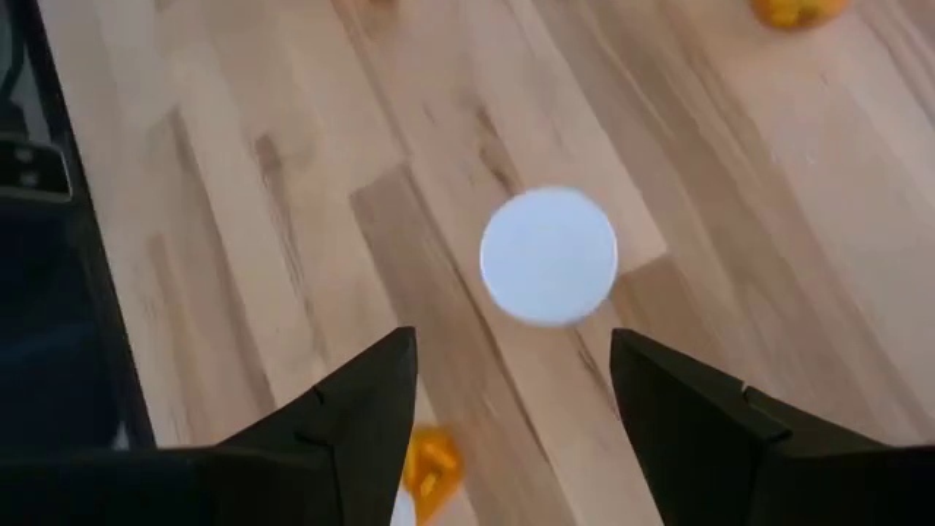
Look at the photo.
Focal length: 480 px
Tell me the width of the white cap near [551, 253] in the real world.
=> Approximately 4.4 centimeters
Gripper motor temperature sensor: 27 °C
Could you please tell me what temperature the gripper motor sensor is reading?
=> It reads 27 °C.
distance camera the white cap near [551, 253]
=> Approximately 15.2 centimeters
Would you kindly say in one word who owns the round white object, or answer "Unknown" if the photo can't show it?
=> Unknown
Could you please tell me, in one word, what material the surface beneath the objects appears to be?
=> Wood
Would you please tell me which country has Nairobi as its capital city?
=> Nairobi is the capital city of Kenya.
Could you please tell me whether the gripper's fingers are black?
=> Yes, they are black.
